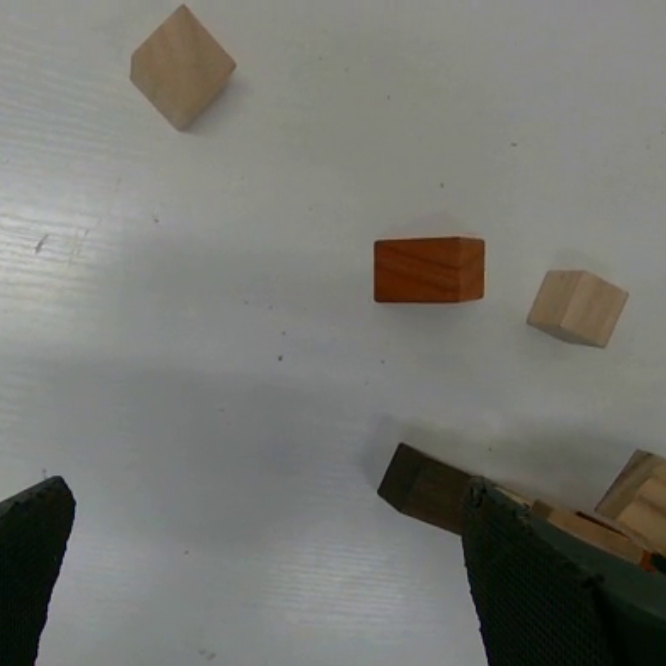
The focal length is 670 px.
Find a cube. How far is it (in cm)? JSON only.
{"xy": [578, 306], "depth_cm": 32.0}
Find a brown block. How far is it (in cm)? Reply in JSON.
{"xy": [180, 67], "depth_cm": 25.7}
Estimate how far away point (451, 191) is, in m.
0.323
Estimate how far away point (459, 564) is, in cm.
36.5
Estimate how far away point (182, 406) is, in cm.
31.1
